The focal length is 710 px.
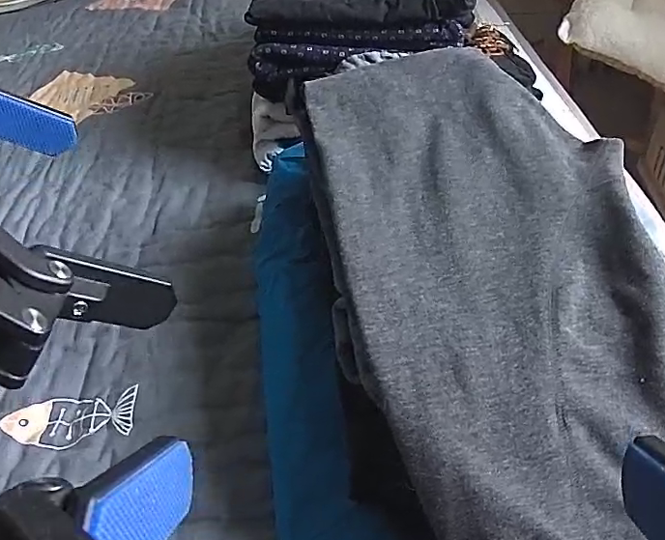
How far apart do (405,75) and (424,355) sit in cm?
28.4

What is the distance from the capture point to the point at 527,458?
371 mm

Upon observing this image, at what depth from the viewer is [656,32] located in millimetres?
1115

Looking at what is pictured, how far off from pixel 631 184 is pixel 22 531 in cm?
52.4

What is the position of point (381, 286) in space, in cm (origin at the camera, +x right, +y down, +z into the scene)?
(3.1, 1.0, 45.8)

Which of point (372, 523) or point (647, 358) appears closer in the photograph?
point (647, 358)

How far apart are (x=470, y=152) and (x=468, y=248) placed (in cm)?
10.3

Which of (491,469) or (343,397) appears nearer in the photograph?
(491,469)

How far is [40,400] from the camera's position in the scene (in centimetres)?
56.1

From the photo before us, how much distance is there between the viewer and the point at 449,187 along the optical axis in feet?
1.681

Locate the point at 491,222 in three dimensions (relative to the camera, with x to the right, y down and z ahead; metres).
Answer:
(0.107, -0.032, 0.481)

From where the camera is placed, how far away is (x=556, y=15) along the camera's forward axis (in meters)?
1.813

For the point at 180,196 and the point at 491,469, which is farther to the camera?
the point at 180,196

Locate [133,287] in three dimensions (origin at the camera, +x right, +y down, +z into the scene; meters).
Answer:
(-0.065, 0.006, 0.229)

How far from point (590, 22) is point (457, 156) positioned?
0.780 m

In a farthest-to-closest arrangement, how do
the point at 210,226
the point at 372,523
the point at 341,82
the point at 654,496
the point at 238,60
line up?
the point at 238,60
the point at 210,226
the point at 341,82
the point at 372,523
the point at 654,496

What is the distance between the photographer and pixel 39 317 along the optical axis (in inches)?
7.12

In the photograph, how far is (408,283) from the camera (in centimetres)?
45.8

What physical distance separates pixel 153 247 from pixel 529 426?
1.499 ft

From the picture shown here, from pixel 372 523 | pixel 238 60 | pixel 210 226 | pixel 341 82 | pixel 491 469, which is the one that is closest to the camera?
pixel 491 469

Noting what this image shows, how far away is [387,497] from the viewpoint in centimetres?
45.7

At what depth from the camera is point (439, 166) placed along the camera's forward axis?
1.744 feet

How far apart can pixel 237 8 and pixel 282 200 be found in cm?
69.5
